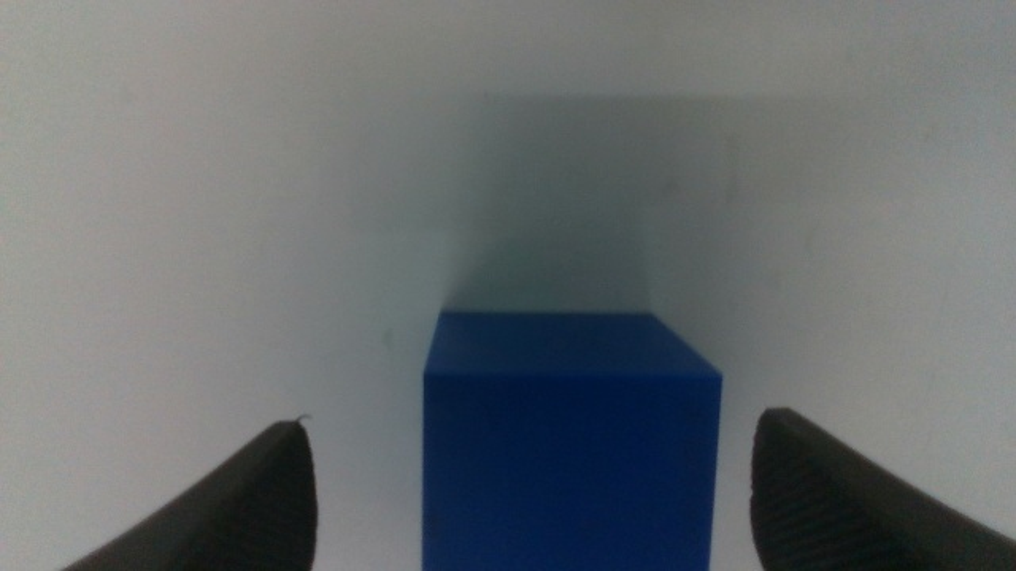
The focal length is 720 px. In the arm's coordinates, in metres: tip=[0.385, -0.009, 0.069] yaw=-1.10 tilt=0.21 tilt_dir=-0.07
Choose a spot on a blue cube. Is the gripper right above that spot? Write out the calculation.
Blue cube: pixel (567, 452)
Spot straight below the gripper: (528, 463)
Gap right in the image ~ 0.006 m
Gap up in the image ~ 0.001 m
Image right, in the arm's axes = (cos(yaw), sin(yaw)) = (cos(-1.10), sin(-1.10)) = (0.454, -0.891)
Image up, in the arm's axes = (-sin(yaw), cos(yaw)) = (0.891, 0.454)
Move = gap right * image right + gap up * image up = 0.006 * (0.454, -0.891) + 0.001 * (0.891, 0.454) = (0.004, -0.005) m
Target = tip + move = (0.385, -0.009) + (0.004, -0.005) = (0.389, -0.014) m
Length of the move = sqrt(0.004**2 + (-0.005)**2) = 0.006 m
Lined up (within 0.02 m)? 0.006 < 0.02, so yes
